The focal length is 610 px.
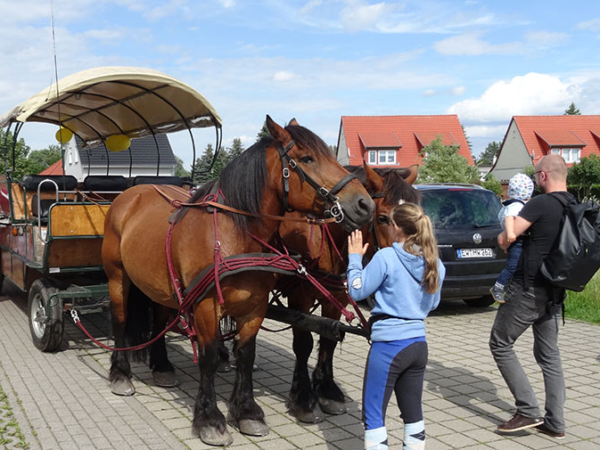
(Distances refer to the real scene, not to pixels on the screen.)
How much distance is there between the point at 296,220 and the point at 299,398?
1458 mm

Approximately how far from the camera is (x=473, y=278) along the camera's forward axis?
8151 millimetres

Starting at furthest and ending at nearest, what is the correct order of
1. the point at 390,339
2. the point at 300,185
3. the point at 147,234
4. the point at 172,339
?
the point at 172,339 → the point at 147,234 → the point at 300,185 → the point at 390,339

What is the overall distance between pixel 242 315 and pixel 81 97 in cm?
440

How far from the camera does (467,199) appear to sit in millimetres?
8752

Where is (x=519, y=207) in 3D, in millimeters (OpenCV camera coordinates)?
(1737, -141, 4828)

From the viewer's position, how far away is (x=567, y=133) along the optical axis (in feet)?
187

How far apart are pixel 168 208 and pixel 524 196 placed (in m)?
2.89

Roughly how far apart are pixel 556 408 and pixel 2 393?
4445 mm

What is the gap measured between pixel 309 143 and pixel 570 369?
3.81 meters

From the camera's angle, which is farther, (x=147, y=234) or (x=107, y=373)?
(x=107, y=373)

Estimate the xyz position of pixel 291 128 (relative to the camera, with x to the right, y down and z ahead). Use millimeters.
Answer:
(-52, -630, 3994)

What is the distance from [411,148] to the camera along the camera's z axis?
5523 centimetres

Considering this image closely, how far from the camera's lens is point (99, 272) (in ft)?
23.2

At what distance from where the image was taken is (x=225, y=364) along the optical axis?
605cm

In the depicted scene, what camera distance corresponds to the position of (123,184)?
7837 mm

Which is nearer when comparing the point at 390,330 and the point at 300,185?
the point at 390,330

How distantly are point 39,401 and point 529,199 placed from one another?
4234 mm

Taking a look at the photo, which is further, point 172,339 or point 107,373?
point 172,339

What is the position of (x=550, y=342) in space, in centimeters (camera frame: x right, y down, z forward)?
(176, 83, 429)

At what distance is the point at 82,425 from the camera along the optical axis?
4511 mm

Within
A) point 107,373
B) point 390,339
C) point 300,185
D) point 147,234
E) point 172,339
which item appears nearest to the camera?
point 390,339

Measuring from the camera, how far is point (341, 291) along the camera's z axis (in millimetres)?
4702
